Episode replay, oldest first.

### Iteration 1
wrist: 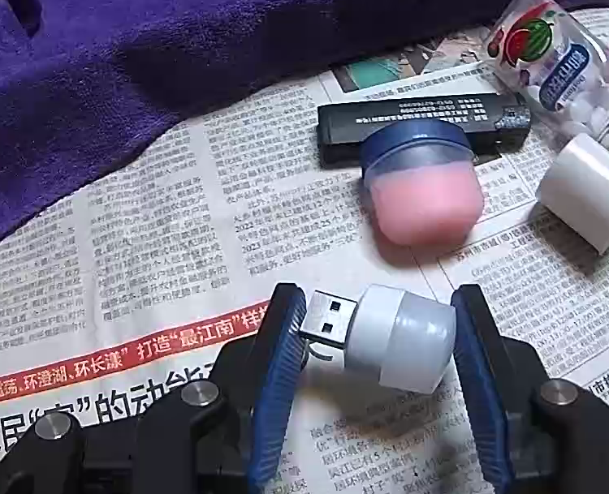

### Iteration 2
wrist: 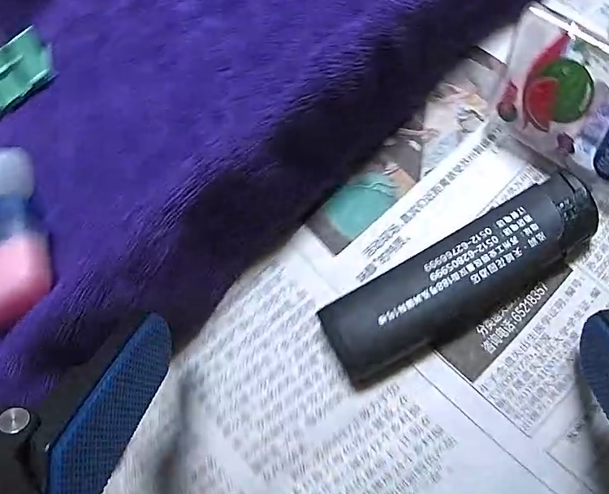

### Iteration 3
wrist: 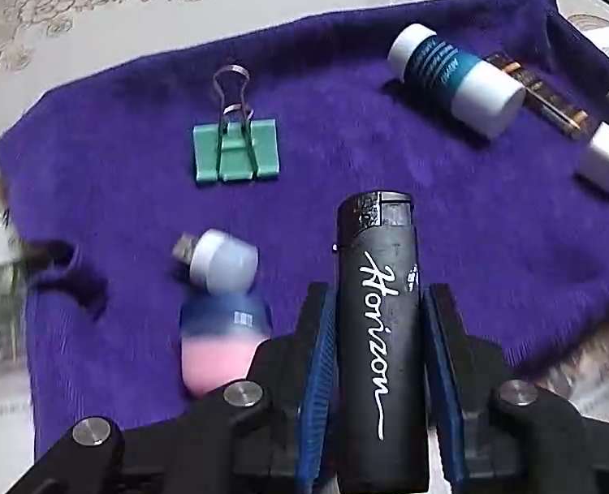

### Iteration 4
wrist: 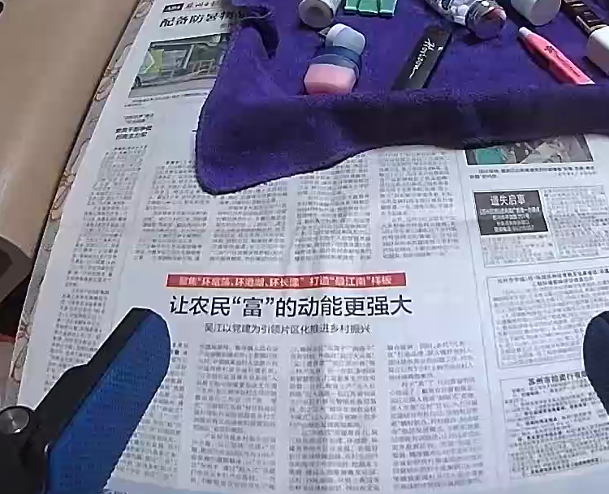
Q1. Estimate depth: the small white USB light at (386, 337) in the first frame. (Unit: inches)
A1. 4.0 inches

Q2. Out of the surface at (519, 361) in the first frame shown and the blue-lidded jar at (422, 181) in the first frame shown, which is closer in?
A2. the surface at (519, 361) in the first frame shown

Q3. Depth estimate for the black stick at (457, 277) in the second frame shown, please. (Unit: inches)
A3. 4.6 inches

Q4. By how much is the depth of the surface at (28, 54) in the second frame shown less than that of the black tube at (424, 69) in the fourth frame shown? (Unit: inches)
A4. 5.2 inches

